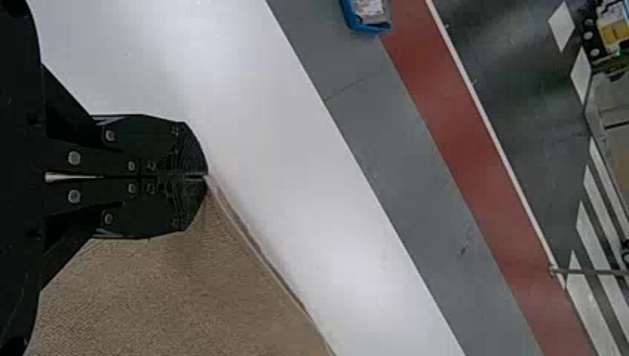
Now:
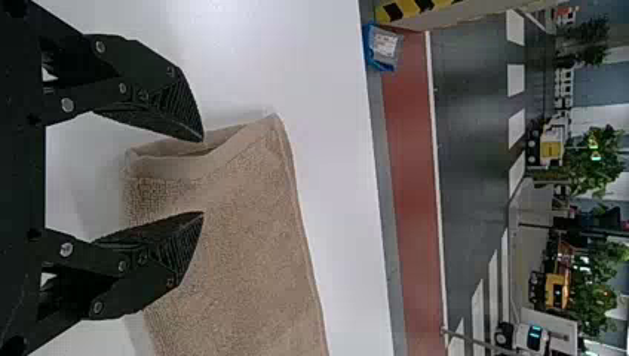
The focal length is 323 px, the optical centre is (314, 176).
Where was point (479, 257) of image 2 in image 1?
[569, 179]
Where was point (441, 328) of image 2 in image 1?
[550, 269]
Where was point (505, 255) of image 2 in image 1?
[601, 167]
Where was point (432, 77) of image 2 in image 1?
[438, 15]
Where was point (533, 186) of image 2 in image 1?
[608, 80]
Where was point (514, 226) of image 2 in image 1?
[599, 132]
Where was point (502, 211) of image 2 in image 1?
[578, 121]
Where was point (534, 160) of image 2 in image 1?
[599, 52]
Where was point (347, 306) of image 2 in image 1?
[364, 298]
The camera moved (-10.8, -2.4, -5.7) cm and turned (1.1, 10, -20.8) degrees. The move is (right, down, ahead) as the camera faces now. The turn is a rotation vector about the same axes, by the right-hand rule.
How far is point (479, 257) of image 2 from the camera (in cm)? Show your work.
Same point in image 1: (569, 179)
Lens distortion: small
With the camera's turn undone = (569, 179) rotated by (-1.1, -10, 20.8) degrees = (473, 256)
Shift in x = 473 − 479 = -6 px, too small to triangulate
Depth by eye ≈ 434.0 cm
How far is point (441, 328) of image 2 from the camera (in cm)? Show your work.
Same point in image 1: (550, 269)
Lens distortion: small
With the camera's turn undone = (550, 269) rotated by (-1.1, -10, 20.8) degrees = (432, 329)
Shift in x = 432 − 441 = -9 px, too small to triangulate
Depth by eye ≈ 318.5 cm
